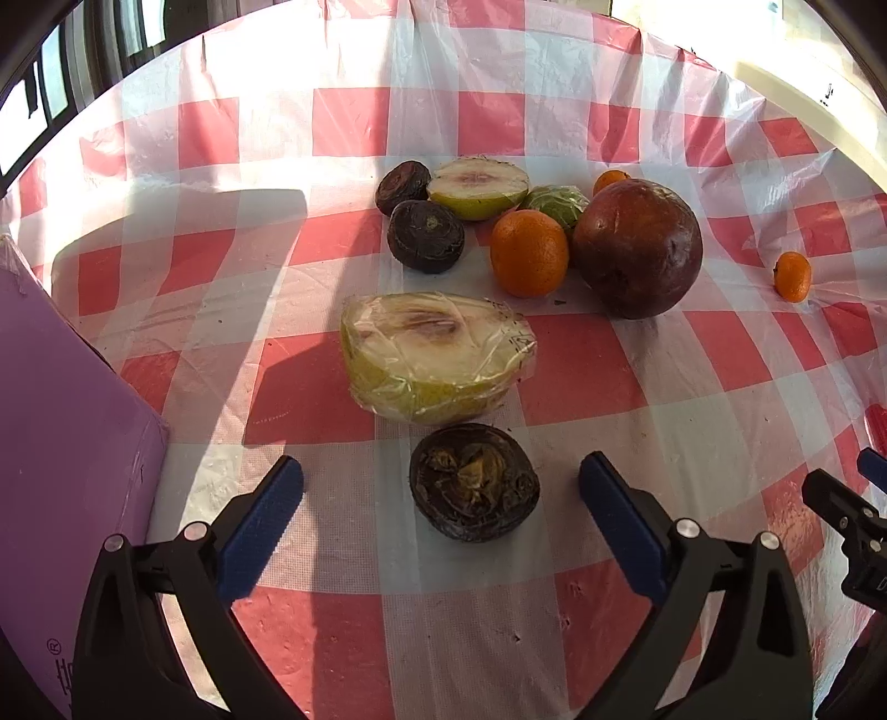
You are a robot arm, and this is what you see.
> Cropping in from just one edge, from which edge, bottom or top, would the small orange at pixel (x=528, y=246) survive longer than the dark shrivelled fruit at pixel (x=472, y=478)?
bottom
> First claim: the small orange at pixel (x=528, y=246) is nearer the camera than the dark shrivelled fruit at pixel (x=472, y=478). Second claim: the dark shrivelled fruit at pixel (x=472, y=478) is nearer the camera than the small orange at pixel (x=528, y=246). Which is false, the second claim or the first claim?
the first claim
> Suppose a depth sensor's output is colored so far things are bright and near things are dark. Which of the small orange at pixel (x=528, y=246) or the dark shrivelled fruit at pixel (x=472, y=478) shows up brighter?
the small orange
